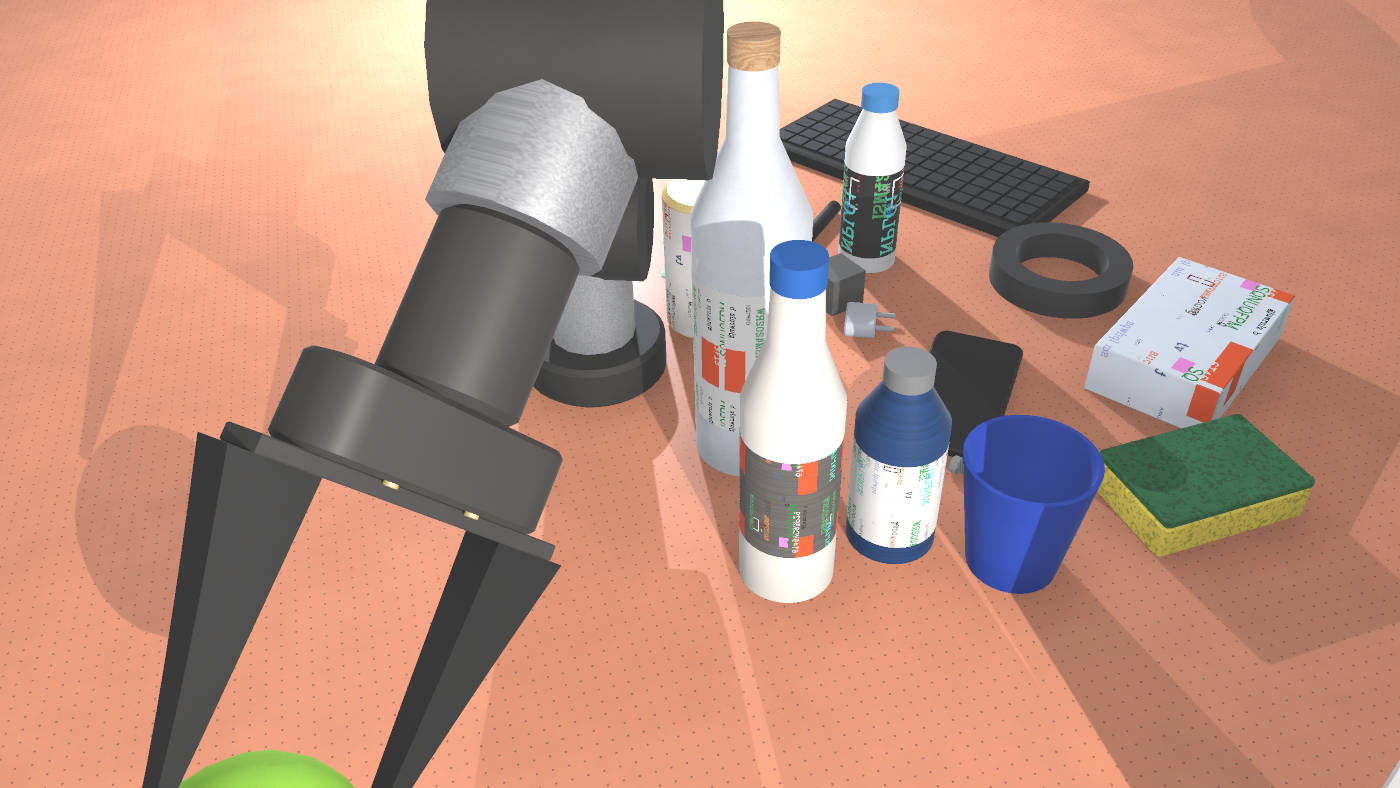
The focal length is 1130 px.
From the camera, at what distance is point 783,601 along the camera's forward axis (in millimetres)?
696

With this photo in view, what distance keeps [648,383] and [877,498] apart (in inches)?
9.17

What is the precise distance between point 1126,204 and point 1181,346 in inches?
11.48

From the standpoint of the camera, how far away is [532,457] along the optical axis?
1.264 feet

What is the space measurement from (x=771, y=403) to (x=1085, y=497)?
0.624 feet

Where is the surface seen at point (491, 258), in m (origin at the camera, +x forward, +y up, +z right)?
(0.363, 0.043, -0.067)

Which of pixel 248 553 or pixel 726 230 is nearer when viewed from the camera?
pixel 248 553

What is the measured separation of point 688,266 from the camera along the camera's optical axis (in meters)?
0.868

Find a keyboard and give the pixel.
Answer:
(943, 172)

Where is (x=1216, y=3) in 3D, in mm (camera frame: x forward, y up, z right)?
(1483, 512, 677)

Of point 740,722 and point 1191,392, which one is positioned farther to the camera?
point 1191,392

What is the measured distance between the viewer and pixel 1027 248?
3.250 ft

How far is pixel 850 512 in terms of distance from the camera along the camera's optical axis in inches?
28.43

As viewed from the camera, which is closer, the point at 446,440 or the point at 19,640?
the point at 446,440

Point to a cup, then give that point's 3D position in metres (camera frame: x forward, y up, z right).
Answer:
[1032,472], at (0.713, -0.050, 0.210)

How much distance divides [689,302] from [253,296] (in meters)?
0.387

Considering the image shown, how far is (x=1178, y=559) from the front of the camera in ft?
2.358

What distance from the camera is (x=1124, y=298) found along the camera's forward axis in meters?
0.948

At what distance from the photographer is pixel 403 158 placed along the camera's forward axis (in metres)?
1.176
